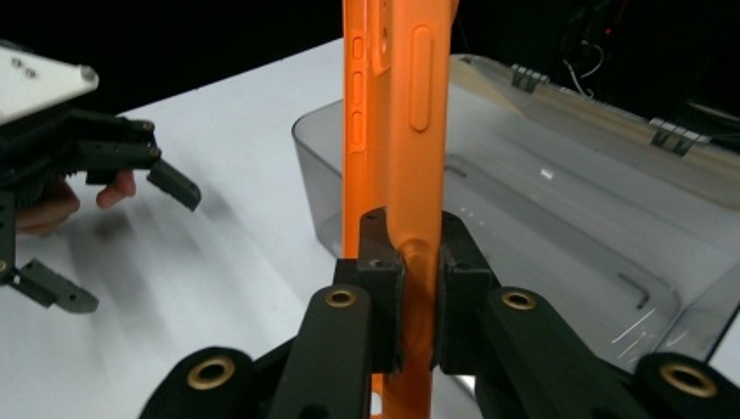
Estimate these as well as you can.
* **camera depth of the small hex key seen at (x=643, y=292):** 25.8cm
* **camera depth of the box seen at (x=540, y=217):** 31.0cm
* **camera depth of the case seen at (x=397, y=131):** 7.3cm
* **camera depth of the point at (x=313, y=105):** 45.7cm
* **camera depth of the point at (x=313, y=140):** 25.8cm
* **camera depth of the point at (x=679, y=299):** 25.4cm
